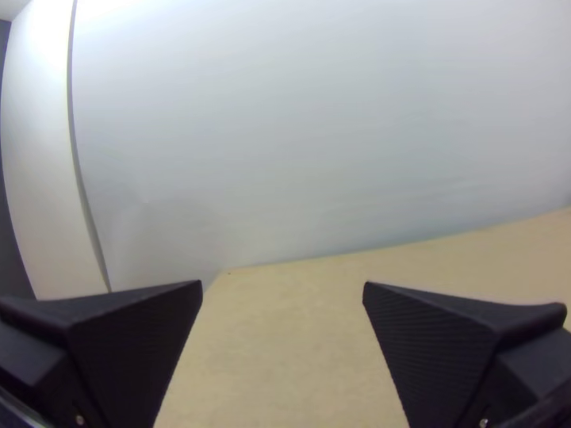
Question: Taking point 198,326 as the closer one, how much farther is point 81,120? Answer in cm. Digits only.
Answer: 23.2

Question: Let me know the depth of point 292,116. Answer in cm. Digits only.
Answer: 52.3

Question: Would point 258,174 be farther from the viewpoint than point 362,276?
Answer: Yes

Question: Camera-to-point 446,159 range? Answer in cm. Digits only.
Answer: 52.1

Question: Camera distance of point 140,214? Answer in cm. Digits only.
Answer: 59.5

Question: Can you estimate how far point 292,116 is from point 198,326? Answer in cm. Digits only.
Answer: 41.7

